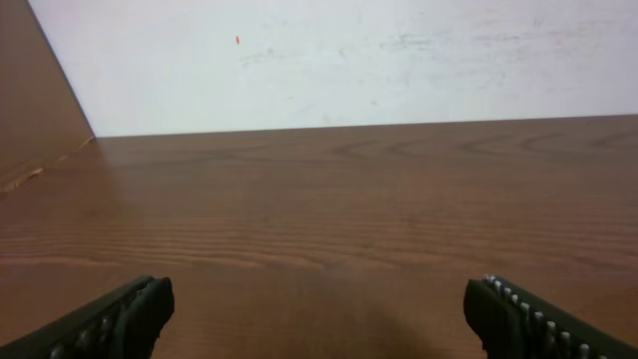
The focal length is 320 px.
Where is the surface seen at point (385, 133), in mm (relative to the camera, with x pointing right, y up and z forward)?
(113, 83, 577)

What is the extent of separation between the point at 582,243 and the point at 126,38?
726mm

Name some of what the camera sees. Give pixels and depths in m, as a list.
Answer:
- white wall [349, 60]: 0.553 m

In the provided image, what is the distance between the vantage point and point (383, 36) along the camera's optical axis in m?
0.529

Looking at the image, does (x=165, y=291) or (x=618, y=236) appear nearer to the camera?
(x=165, y=291)

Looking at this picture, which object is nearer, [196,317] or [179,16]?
[196,317]

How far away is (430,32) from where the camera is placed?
520mm

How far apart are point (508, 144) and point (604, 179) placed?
132 millimetres

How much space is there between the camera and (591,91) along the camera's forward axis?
542 millimetres

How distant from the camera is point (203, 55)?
0.570 metres

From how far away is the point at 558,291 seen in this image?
277 millimetres

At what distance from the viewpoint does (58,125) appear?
23.28 inches

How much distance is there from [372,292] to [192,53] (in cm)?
50.8

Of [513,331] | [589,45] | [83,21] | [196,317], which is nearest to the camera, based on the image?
[513,331]

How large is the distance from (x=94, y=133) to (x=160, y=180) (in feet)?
0.975

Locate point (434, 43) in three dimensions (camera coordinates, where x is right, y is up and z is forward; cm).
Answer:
(18.4, 22.3, 52.7)

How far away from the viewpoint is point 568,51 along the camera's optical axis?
515 millimetres

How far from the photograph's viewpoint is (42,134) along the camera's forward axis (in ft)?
1.849
